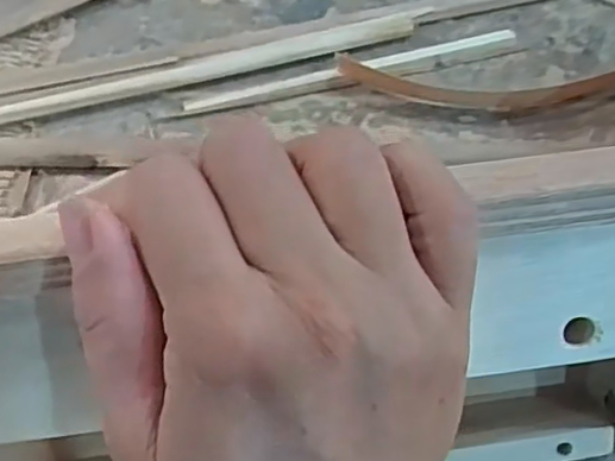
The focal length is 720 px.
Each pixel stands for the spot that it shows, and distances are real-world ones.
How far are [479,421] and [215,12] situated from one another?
401 millimetres

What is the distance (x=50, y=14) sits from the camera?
625 mm

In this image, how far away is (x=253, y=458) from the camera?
0.499 ft

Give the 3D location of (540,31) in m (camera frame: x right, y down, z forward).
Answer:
(0.200, -0.171, 0.612)

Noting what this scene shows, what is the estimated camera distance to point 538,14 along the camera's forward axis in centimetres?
62.0

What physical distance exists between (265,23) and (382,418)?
1.695 feet

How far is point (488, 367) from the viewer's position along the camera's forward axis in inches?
7.60

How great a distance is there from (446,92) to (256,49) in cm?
16.1

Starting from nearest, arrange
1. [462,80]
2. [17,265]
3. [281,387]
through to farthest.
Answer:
[281,387] < [17,265] < [462,80]

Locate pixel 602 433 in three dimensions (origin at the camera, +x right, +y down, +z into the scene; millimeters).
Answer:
(173, 119, 417)

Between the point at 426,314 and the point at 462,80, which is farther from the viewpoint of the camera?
the point at 462,80

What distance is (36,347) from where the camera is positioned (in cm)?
18.1

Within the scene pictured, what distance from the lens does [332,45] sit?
596 mm

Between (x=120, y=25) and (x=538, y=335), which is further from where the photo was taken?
(x=120, y=25)

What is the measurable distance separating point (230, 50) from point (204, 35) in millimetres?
33

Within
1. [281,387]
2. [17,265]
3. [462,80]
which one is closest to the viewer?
[281,387]

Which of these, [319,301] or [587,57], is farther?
[587,57]

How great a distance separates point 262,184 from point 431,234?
4.0cm

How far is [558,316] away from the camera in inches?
7.43

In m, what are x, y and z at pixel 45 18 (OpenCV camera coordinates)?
(-0.223, -0.181, 0.623)

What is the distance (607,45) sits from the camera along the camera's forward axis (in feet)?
1.964

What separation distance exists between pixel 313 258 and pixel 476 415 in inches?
13.90

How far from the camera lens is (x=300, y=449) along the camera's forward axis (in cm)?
15.3
